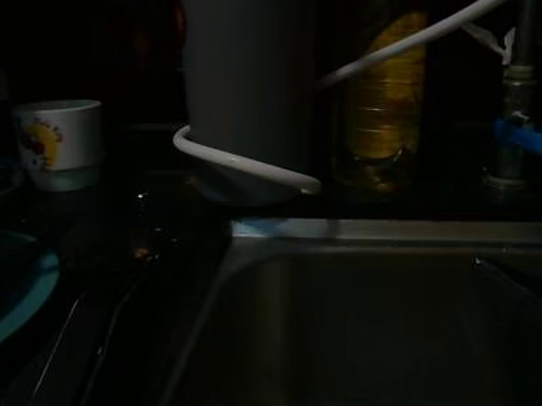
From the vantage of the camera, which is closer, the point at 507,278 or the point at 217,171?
the point at 507,278

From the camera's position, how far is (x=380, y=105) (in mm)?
474

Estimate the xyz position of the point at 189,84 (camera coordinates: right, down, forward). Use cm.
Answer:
(-7.0, -10.2, 44.9)

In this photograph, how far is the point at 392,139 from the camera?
19.04 inches

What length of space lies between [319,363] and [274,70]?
0.254m

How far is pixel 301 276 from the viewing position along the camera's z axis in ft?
1.443

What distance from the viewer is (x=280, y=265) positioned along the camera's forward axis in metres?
0.434

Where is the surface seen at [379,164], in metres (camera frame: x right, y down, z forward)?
(0.101, -0.037, 0.490)

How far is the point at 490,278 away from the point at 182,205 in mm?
389

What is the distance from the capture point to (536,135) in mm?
411

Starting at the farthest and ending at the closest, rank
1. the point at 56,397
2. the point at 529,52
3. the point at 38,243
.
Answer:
the point at 529,52, the point at 38,243, the point at 56,397

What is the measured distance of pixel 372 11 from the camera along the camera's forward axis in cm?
45.3

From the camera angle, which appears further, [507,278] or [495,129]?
[495,129]

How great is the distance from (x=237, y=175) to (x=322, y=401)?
0.714ft

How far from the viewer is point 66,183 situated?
1.654 feet

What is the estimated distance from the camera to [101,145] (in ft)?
1.713

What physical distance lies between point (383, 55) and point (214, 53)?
0.454 ft

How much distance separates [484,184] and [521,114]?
0.074m

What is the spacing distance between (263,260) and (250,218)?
49 mm

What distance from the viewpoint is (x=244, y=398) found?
42.7 cm

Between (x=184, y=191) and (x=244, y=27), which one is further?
(x=184, y=191)

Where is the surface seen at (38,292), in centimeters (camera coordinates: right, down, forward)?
(-12.6, 4.8, 28.2)

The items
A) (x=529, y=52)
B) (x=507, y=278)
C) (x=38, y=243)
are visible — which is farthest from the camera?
(x=529, y=52)
